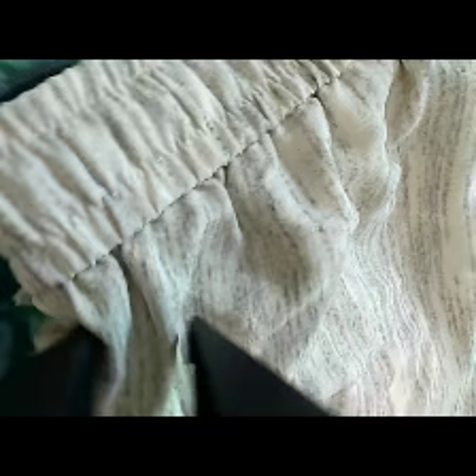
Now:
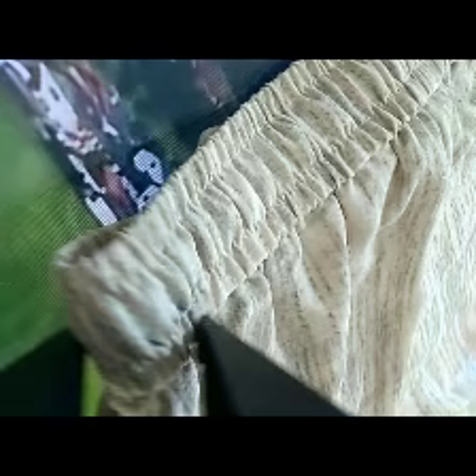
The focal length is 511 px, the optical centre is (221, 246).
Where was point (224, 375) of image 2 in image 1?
on the gripper
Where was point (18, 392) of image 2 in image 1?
on the gripper
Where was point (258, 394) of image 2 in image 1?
on the gripper
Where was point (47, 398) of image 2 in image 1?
on the gripper
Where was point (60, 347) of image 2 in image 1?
on the gripper
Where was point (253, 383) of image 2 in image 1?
on the gripper
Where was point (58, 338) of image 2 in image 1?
on the gripper
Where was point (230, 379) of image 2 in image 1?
on the gripper
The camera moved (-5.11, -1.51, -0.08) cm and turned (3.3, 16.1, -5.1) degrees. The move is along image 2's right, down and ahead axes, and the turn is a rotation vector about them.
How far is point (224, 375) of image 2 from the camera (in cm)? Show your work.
In image 1: it moves with the camera, so can't triangulate
Estimated depth ≈ 12.4 cm
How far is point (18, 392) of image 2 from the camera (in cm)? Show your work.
In image 1: it moves with the camera, so can't triangulate
Estimated depth ≈ 10.7 cm
